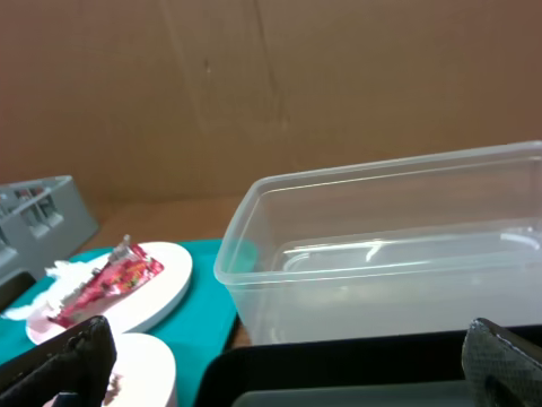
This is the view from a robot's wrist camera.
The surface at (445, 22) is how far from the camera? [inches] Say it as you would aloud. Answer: nineteen inches
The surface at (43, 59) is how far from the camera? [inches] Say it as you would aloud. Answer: twenty-six inches
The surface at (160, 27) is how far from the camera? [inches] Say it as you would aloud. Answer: twenty-three inches
